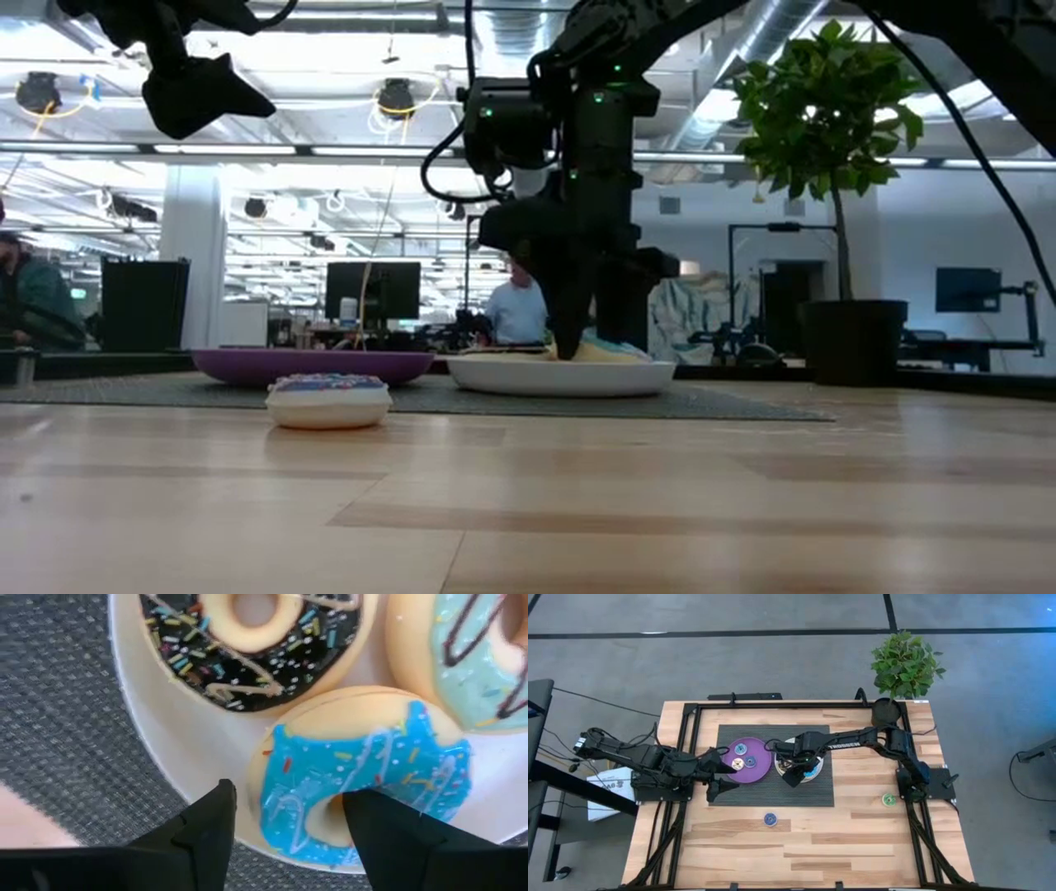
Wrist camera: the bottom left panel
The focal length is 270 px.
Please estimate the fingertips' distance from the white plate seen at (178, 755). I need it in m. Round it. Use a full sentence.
The Euclidean distance from the gripper fingertips to the white plate seen at (178, 755) is 0.05 meters.
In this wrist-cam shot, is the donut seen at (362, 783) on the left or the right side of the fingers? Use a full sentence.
In the photo, the donut seen at (362, 783) is found to the right of the gripper.
